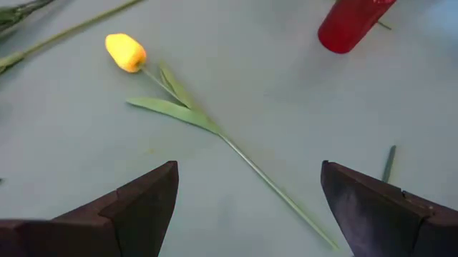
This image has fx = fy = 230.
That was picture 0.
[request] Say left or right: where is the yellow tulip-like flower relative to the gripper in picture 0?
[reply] Left.
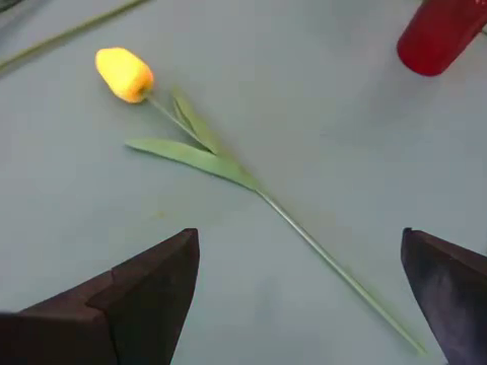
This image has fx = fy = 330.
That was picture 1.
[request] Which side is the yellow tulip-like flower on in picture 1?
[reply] Left.
